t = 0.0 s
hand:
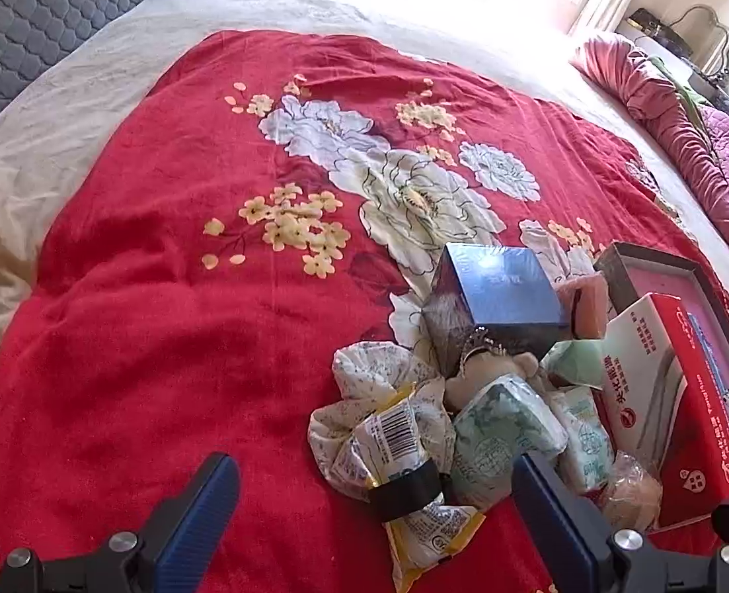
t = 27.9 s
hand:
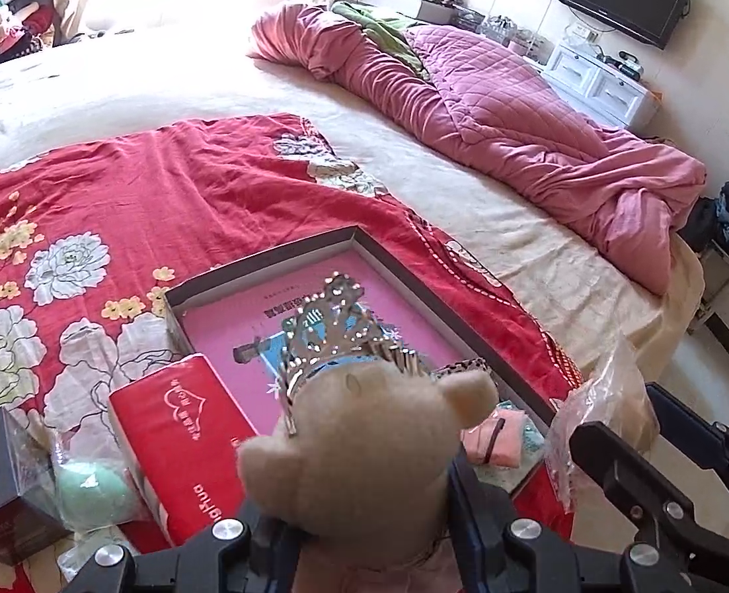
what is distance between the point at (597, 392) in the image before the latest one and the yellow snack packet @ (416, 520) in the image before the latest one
20.9 cm
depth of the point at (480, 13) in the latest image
218.3 cm
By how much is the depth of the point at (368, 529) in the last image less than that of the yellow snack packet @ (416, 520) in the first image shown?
10.2 cm
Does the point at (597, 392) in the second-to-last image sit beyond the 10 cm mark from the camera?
Yes
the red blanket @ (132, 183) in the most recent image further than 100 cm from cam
No
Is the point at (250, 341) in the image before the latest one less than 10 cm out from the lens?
No
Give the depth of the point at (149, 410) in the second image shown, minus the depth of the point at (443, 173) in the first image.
-23.0 cm
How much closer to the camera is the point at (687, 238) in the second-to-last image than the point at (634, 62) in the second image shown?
106.0 cm
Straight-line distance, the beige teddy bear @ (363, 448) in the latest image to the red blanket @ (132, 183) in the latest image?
53.8 cm
